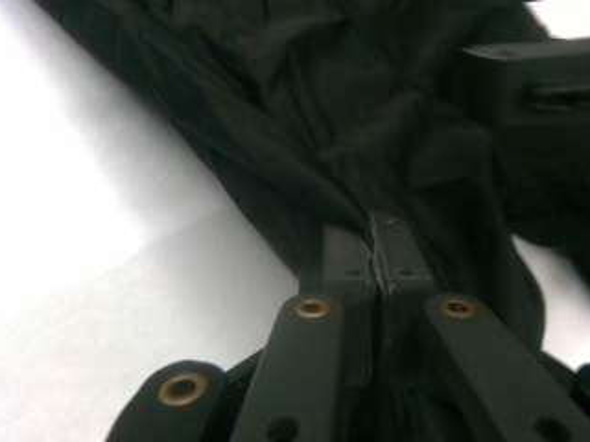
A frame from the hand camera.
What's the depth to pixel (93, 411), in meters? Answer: The distance from the camera to pixel (93, 411) is 0.111 meters.
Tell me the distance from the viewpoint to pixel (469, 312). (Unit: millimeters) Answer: From the viewpoint of this photo, pixel (469, 312) is 67 millimeters away.
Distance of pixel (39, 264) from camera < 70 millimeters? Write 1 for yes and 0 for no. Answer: 0
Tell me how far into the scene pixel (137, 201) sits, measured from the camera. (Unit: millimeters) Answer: From the lens, pixel (137, 201) is about 143 millimeters away.
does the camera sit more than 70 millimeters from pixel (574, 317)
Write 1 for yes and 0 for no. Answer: 1
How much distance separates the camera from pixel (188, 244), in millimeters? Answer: The range from the camera to pixel (188, 244) is 141 millimeters.
